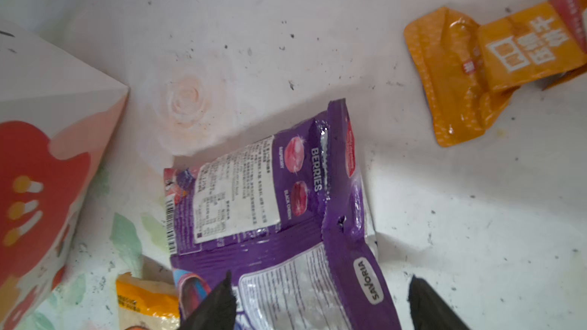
Along the gripper's pointing direction, would the purple pouch at (264, 212) lie beyond a 2 centimetres advance? (yes/no)
yes
left or right to line up w/ the purple pouch at (264, 212)?
left
Looking at this frame, how far are the fingertips from the orange packet at (475, 61)? No need to be exact. Write numbers in words.
thirteen centimetres
